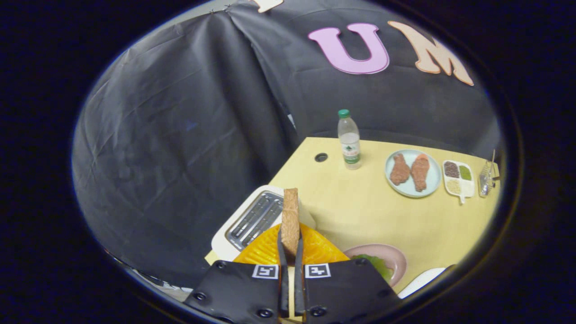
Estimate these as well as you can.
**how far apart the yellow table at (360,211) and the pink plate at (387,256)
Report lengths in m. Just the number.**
0.171

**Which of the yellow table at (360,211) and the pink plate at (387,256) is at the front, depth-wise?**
pink plate

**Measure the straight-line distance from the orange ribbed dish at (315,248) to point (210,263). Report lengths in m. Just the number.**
0.478

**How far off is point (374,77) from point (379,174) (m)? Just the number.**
0.406

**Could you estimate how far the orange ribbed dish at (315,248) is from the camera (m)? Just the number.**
0.093

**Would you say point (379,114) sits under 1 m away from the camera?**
Yes

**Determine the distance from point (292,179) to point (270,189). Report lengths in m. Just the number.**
0.260

